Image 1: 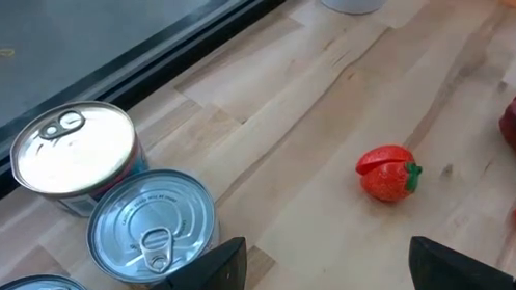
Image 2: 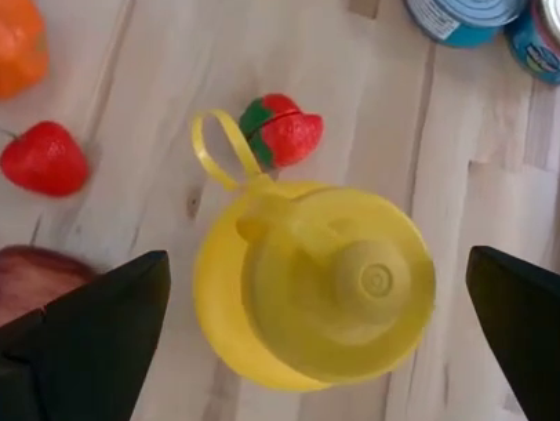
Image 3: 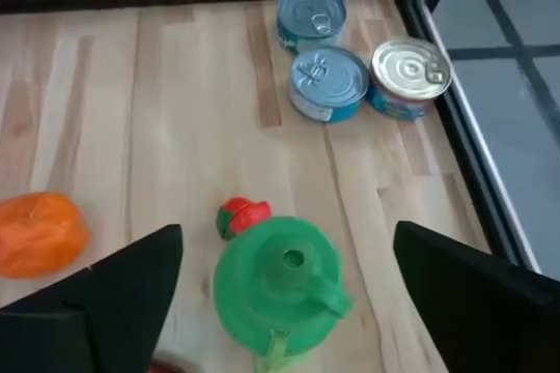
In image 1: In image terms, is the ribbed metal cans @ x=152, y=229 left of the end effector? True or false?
True.
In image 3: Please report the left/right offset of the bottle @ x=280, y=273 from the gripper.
Approximately 0.5 cm left.
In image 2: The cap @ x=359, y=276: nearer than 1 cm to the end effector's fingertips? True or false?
False.
